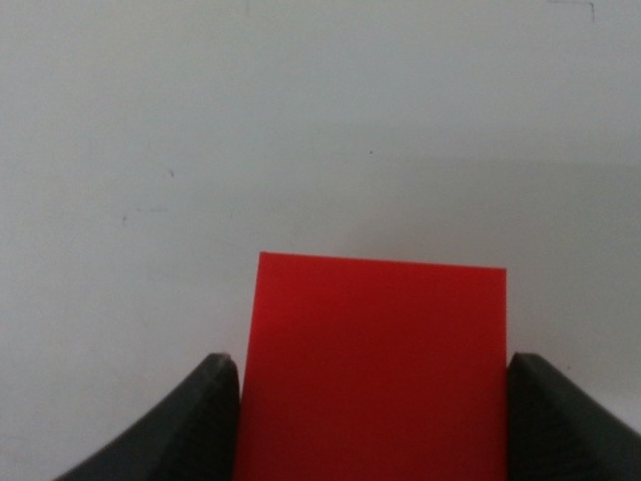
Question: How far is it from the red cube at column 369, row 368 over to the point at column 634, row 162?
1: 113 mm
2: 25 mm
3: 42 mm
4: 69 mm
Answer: 1

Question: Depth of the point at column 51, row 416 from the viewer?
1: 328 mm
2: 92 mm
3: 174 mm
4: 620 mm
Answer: 3

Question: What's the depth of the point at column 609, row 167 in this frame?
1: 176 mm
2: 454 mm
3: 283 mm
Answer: 1

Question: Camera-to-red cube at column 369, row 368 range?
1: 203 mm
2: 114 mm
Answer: 2

